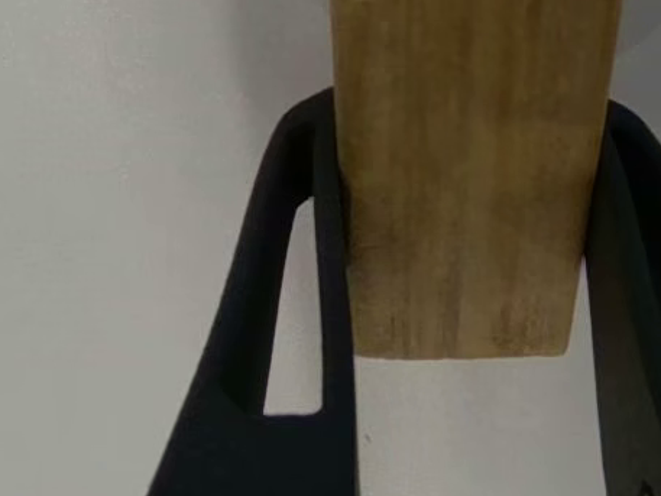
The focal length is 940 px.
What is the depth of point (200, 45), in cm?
13.1
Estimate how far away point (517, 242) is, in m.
0.106
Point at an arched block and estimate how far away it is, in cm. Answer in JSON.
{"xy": [476, 93], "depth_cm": 9.5}
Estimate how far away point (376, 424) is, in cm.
17.2
